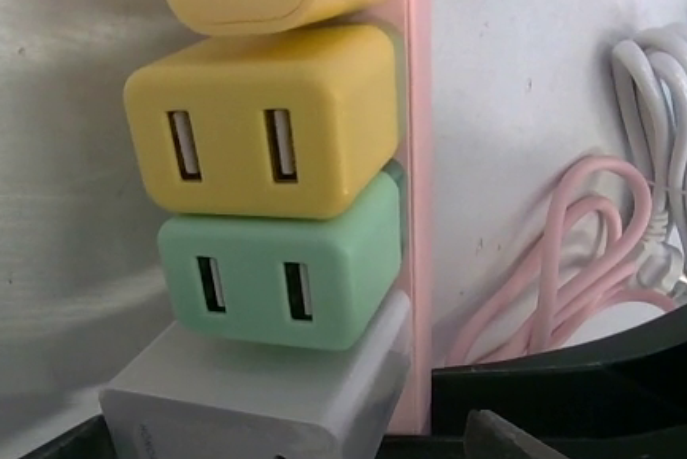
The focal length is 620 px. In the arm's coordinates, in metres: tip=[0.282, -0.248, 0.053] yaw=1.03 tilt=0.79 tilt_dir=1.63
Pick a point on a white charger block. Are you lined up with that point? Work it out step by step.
White charger block: pixel (265, 429)
Going straight down, the gripper lands at: (293, 421)
Error right in the image ~ -0.020 m
Error up in the image ~ 0.016 m
Image right, in the arm's axes = (cos(yaw), sin(yaw)) = (cos(1.03), sin(1.03)) = (0.515, 0.857)
Image up, in the arm's axes = (-sin(yaw), cos(yaw)) = (-0.857, 0.515)
Move = error right * image right + error up * image up = -0.020 * (0.515, 0.857) + 0.016 * (-0.857, 0.515) = (-0.024, -0.009) m
Target = tip + move = (0.282, -0.248) + (-0.024, -0.009) = (0.258, -0.257) m
Length of the move = sqrt((-0.024)**2 + (-0.009)**2) = 0.026 m
Lined up (within 0.02 m)? 0.026 >= 0.02, so no
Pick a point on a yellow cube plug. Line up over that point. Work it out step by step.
Yellow cube plug: pixel (248, 124)
Going straight down, the gripper lands at: (293, 421)
Error right in the image ~ -0.019 m
Error up in the image ~ 0.071 m
Image right, in the arm's axes = (cos(yaw), sin(yaw)) = (cos(1.03), sin(1.03)) = (0.515, 0.857)
Image up, in the arm's axes = (-sin(yaw), cos(yaw)) = (-0.857, 0.515)
Move = error right * image right + error up * image up = -0.019 * (0.515, 0.857) + 0.071 * (-0.857, 0.515) = (-0.071, 0.020) m
Target = tip + move = (0.282, -0.248) + (-0.071, 0.020) = (0.211, -0.228) m
Length of the move = sqrt((-0.071)**2 + 0.020**2) = 0.074 m
Lined up to begin with (within 0.02 m)? 0.074 >= 0.02, so no
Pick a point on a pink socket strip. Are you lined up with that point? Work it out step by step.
Pink socket strip: pixel (406, 11)
Going straight down, the gripper lands at: (293, 421)
Error right in the image ~ 0.022 m
Error up in the image ~ 0.088 m
Image right, in the arm's axes = (cos(yaw), sin(yaw)) = (cos(1.03), sin(1.03)) = (0.515, 0.857)
Image up, in the arm's axes = (-sin(yaw), cos(yaw)) = (-0.857, 0.515)
Move = error right * image right + error up * image up = 0.022 * (0.515, 0.857) + 0.088 * (-0.857, 0.515) = (-0.064, 0.064) m
Target = tip + move = (0.282, -0.248) + (-0.064, 0.064) = (0.218, -0.184) m
Length of the move = sqrt((-0.064)**2 + 0.064**2) = 0.091 m
Lined up (within 0.02 m)? 0.091 >= 0.02, so no
